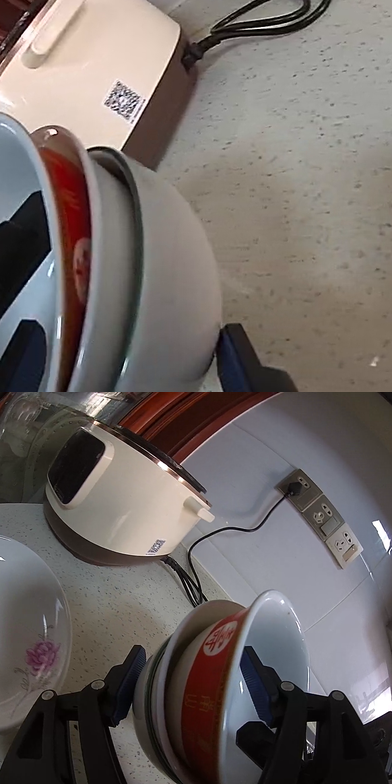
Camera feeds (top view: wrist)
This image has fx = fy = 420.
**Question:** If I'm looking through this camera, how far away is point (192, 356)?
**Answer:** 0.104 m.

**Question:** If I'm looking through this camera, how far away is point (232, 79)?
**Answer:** 0.359 m.

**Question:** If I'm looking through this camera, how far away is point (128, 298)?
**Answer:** 0.091 m.

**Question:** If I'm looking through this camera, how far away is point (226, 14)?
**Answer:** 0.437 m.

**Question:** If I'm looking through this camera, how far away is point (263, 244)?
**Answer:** 0.223 m.

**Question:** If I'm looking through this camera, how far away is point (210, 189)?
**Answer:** 0.291 m.

